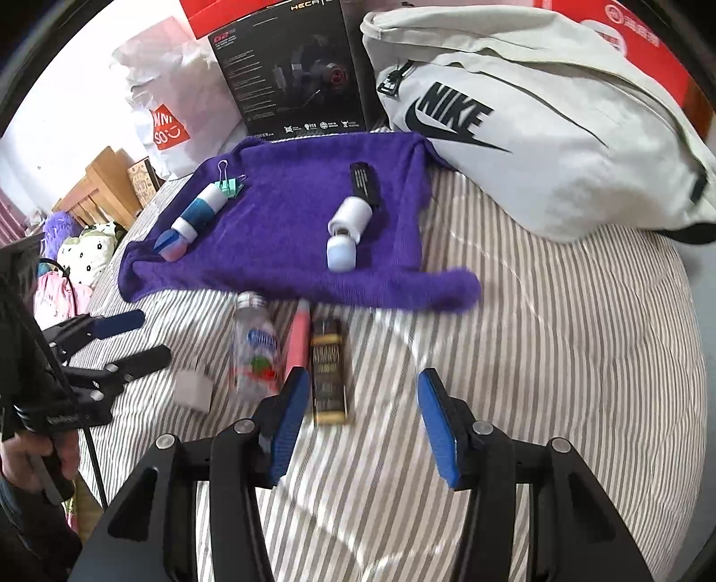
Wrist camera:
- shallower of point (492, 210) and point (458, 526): Point (458, 526)
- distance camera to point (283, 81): 0.287m
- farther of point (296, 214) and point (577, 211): Point (296, 214)
